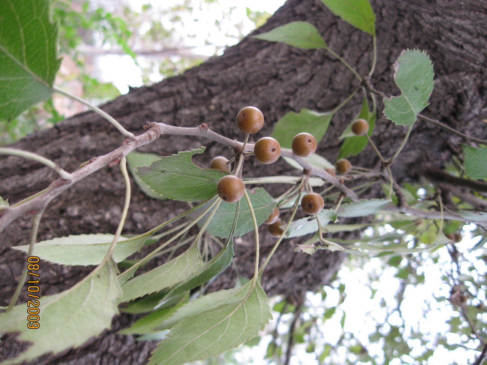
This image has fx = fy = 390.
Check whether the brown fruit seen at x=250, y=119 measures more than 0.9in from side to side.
no
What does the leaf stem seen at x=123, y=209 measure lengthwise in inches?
1.4in
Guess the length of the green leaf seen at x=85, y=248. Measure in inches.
2.0in
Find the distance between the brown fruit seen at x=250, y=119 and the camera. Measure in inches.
5.9in
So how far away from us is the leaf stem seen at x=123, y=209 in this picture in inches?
5.0in
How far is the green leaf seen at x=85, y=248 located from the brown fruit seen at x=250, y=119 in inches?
3.2in
